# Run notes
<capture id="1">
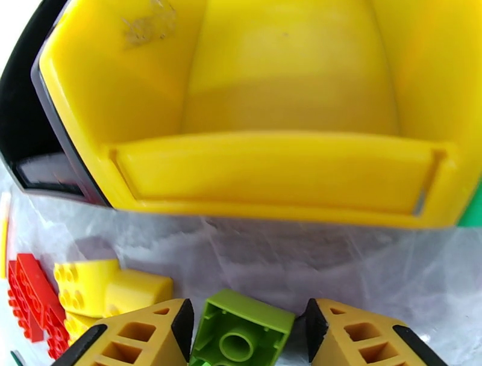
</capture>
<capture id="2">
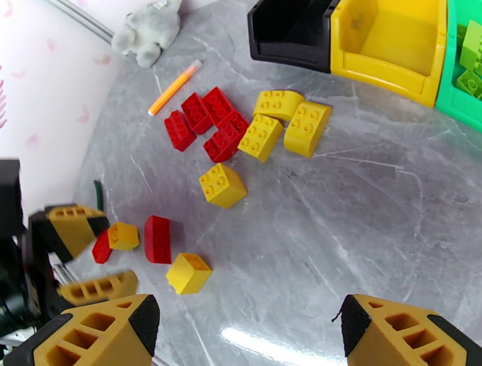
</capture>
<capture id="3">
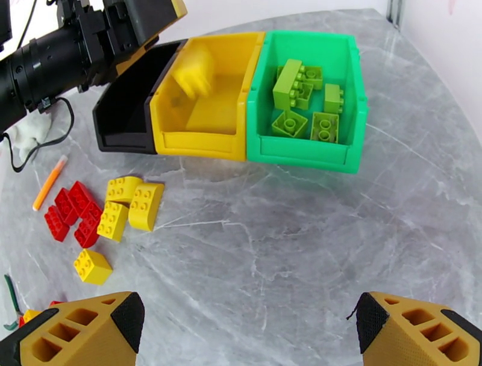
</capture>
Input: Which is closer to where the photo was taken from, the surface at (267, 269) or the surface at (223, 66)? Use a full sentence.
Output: Looking at the surface at (267, 269) and the surface at (223, 66), what sits nearer the lens is the surface at (267, 269).
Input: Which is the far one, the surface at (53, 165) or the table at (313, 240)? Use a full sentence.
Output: Comparing how far the surface at (53, 165) and the table at (313, 240) are from the camera, the farther is the surface at (53, 165).
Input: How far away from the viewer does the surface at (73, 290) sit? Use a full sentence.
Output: Along the camera's viewing axis, the surface at (73, 290) is 28.4cm out.
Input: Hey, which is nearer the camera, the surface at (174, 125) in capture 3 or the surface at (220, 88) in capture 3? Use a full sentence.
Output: Depth-wise, of the surface at (174, 125) in capture 3 and the surface at (220, 88) in capture 3, the nearer is the surface at (174, 125) in capture 3.
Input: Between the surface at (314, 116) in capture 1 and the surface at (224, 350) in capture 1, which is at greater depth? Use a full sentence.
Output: Out of the surface at (314, 116) in capture 1 and the surface at (224, 350) in capture 1, the one further from the camera is the surface at (314, 116) in capture 1.
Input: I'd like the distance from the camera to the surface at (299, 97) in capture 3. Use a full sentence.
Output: The camera's distance to the surface at (299, 97) in capture 3 comes out to 30.1cm.
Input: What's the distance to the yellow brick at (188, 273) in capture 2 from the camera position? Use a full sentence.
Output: The depth at the yellow brick at (188, 273) in capture 2 is 26.4cm.
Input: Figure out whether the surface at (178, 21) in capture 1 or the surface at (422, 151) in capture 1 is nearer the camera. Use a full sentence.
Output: When the surface at (422, 151) in capture 1 and the surface at (178, 21) in capture 1 are compared by distance to the camera, the closer is the surface at (422, 151) in capture 1.
